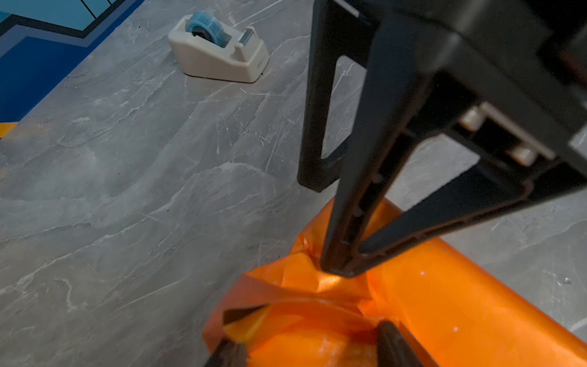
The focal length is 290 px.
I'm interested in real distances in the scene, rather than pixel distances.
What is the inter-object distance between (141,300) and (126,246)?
55mm

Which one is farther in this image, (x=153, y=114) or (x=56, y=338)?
(x=153, y=114)

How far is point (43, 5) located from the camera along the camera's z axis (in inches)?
17.15

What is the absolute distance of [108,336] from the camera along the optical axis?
252 mm

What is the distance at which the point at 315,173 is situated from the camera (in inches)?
5.55

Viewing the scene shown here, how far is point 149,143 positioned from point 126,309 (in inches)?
6.79

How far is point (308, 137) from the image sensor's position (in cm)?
13.0

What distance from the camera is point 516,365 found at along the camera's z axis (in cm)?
8.6

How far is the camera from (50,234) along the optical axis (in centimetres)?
31.7

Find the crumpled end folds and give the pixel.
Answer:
(312,305)

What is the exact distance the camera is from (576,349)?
0.286 feet

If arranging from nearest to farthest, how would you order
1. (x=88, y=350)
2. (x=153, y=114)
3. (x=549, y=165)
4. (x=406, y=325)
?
(x=549, y=165), (x=406, y=325), (x=88, y=350), (x=153, y=114)

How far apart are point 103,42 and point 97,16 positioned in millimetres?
53

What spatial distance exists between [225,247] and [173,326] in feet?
0.224

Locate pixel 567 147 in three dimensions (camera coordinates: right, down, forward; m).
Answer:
(0.062, -0.008, 0.060)

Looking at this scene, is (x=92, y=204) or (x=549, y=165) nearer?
(x=549, y=165)

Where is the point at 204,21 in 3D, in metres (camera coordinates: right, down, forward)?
(-0.105, -0.181, 0.348)

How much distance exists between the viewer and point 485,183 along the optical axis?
0.083 m
